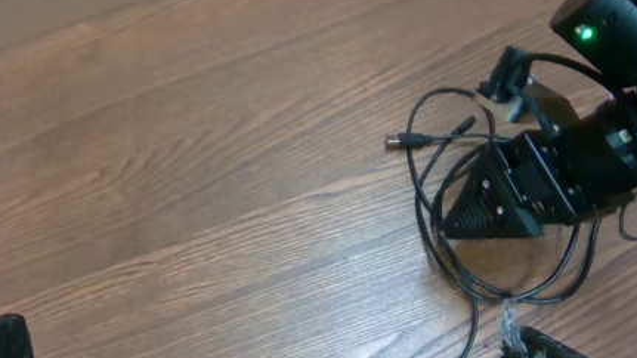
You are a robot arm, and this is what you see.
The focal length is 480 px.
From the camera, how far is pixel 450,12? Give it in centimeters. 62.0 cm
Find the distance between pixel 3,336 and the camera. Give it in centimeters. 8.1 cm
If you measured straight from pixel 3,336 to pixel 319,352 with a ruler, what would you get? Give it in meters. 0.387 m
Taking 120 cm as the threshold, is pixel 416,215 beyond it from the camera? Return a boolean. false
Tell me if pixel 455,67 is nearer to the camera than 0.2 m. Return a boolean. false
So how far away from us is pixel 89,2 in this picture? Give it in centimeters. 63.2 cm
